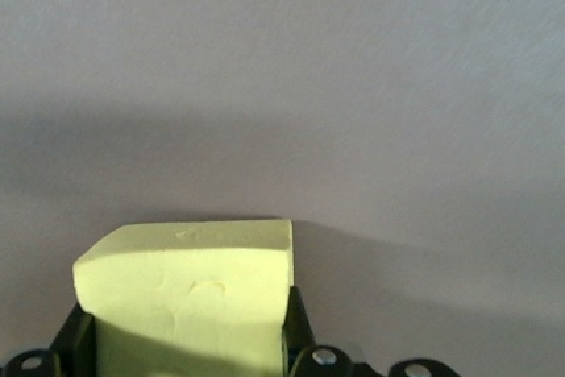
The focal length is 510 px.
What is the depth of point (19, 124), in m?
0.21
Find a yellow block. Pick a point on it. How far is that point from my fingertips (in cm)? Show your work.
Where the fingertips would meet: pixel (192, 309), depth ≈ 16.4 cm
Yellow block: pixel (186, 298), depth ≈ 13.0 cm
Ahead = object depth − fingertip depth = 13.0 − 16.4 = -3.4 cm
Right of the fingertips ≈ 0.1 cm
Down from the fingertips ≈ -1.5 cm
Distance = √(ahead² + right² + down²) = √((-3.4)² + 0.1² + (-1.5)²) = 3.7 cm
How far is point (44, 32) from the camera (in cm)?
20.7
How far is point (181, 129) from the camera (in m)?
0.20
